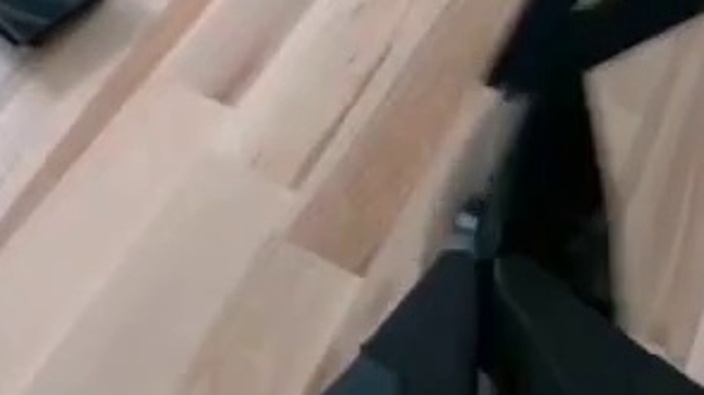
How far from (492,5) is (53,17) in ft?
0.695

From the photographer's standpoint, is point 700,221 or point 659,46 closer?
point 700,221

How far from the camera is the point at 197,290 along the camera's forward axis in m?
0.318

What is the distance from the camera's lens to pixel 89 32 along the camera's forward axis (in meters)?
0.376

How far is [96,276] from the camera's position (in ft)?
1.051

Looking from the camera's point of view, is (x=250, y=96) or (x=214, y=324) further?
(x=250, y=96)

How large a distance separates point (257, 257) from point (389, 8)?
14.6 centimetres

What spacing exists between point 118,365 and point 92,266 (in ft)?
0.141

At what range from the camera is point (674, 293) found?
12.54 inches

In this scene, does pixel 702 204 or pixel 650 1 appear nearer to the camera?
pixel 650 1

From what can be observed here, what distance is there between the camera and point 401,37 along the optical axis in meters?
0.379

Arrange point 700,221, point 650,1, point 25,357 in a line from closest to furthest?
1. point 650,1
2. point 25,357
3. point 700,221

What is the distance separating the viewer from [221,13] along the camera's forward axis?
15.07 inches

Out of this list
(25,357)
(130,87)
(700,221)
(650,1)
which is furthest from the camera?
(130,87)

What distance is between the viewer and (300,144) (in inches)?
13.77

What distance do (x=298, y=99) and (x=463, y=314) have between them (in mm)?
286

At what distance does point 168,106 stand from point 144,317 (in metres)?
0.099

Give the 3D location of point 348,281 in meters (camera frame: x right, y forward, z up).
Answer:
(-0.001, 0.321, -0.034)

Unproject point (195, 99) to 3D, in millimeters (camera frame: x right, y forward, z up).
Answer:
(-71, 360, 45)

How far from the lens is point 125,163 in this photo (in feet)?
1.129

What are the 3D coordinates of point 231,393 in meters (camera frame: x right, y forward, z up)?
(-0.044, 0.300, -0.073)

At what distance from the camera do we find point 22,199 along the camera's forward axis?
0.336m
